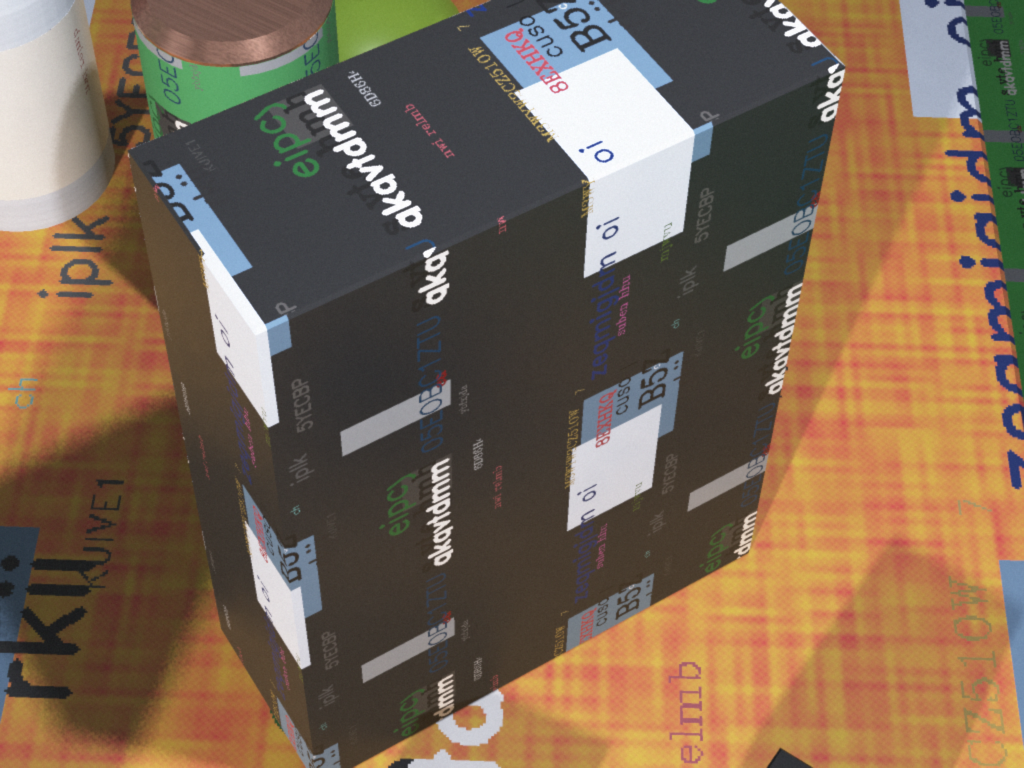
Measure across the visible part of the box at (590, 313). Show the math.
Actual span ≈ 16.2 cm
Endpoints: (192, 478), (814, 221)
Span in the image = √((814 − 192)² + (478 − 221)²) = 673 px
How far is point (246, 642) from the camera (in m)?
0.54
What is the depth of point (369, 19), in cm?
62.7
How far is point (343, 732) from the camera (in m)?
0.53
